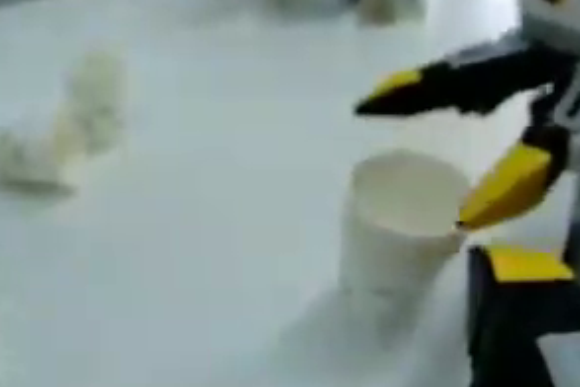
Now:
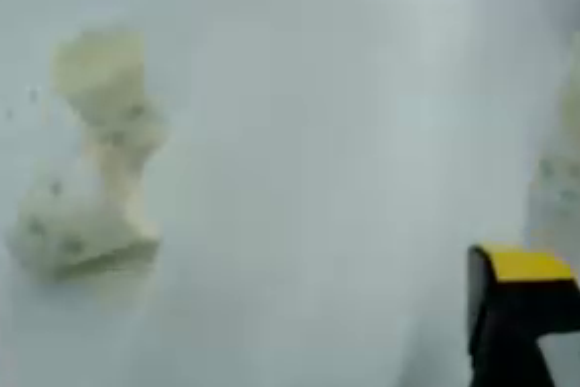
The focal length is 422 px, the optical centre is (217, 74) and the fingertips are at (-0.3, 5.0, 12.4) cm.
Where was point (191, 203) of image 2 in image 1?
[108, 182]
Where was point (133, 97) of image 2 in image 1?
[107, 100]
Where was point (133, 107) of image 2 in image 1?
[104, 106]
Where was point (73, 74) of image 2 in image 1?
[79, 68]
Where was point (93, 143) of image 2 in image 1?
[65, 113]
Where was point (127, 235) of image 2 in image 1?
[53, 172]
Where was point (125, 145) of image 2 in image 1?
[90, 131]
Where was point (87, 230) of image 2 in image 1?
[30, 153]
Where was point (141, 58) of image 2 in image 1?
[126, 77]
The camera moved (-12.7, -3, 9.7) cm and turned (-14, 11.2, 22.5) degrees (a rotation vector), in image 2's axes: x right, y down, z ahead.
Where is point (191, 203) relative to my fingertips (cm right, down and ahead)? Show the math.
Same point in image 1: (108, 182)
Lens distortion: small
Corrected for the turn = (108, 182) rotated by (14, -11.2, -22.5) degrees = (55, 132)
Parallax in x = 55 - 191 = -136 px
Pixels from centre = 55 - 217 = -162 px
Depth = (focal length × move right - pixels from centre × move ahead) / parallax = (422 × (-12.7) - (-162) × 9.7) / (-136) = (-5359.4 - (-1571.4)) / (-136) = -3788 / (-136) = 27.9 cm
Right of the camera ≈ -1.7 cm
Down from the camera ≈ 8.8 cm
Offset = (right, down, depth) - fingertips = (-1.7, 8.8, 27.9) - (-0.3, 5.0, 12.4) = (-1.4, 3.8, 15.5) cm
Between the fingers? no
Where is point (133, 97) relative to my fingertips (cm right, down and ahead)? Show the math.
Same point in image 1: (107, 100)
Lens distortion: small
Corrected for the turn = (107, 100) rotated by (14, -11.2, -22.5) degrees = (14, 57)
Parallax in x = 14 - 133 = -119 px
Pixels from centre = 14 - 217 = -203 px
Depth = (focal length × move right - pixels from centre × move ahead) / parallax = (422 × (-12.7) - (-203) × 9.7) / (-119) = (-5359.4 - (-1969.1)) / (-119) = -3390.3 / (-119) = 28.5 cm
Right of the camera = (x - centre x) × depth / focal length = (133 - 217) × 28.5 / 422 = -5.7 cm
Down from the camera = (y - centre y) × depth / focal length = (97 - 74) × 28.5 / 422 = 1.6 cm
Offset = (right, down, depth) - fingertips = (-5.7, 1.6, 28.5) - (-0.3, 5.0, 12.4) = (-5.4, -3.4, 16.1) cm
Between the fingers? no
